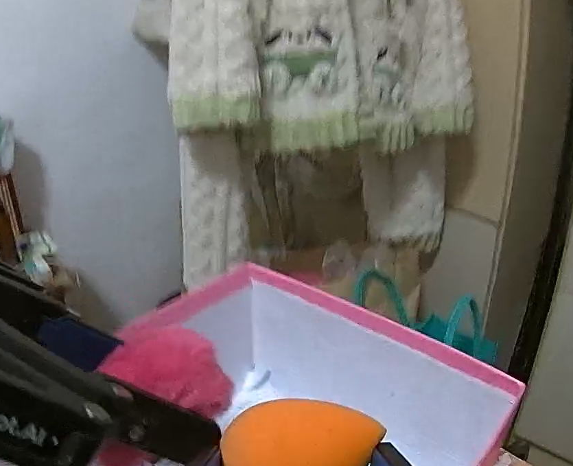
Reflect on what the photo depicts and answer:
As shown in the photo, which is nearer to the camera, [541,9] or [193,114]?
[193,114]

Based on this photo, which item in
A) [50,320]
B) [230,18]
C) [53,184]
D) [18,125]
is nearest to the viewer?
[50,320]

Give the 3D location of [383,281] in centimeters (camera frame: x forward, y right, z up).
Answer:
(101.4, 19.4, -9.5)

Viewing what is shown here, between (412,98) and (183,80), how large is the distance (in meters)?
0.42

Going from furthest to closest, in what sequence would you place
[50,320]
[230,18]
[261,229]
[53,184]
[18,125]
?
[261,229] → [53,184] → [18,125] → [230,18] → [50,320]

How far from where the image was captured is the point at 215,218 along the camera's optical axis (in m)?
0.85

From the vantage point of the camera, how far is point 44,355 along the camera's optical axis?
11.4 cm

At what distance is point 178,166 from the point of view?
1.44m

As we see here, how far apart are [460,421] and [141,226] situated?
126.4cm

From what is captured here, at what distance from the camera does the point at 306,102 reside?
78.4cm

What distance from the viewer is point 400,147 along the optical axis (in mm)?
938

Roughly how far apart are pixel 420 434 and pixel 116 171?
3.945ft

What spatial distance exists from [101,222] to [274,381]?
3.565 feet

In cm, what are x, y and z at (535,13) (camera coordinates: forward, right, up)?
(87.8, 48.4, 46.8)

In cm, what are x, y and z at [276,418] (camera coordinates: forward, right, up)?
(13.8, -0.3, -5.2)

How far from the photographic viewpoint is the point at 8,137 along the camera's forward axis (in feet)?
3.37

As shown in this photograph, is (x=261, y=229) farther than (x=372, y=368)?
Yes

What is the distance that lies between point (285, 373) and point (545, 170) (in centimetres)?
92.4

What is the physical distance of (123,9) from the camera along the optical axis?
1191mm

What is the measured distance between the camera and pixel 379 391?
31.3 centimetres

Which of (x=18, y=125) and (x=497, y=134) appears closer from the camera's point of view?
(x=497, y=134)

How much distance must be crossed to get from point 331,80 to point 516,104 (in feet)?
1.36

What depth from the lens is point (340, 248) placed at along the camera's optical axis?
3.675 feet
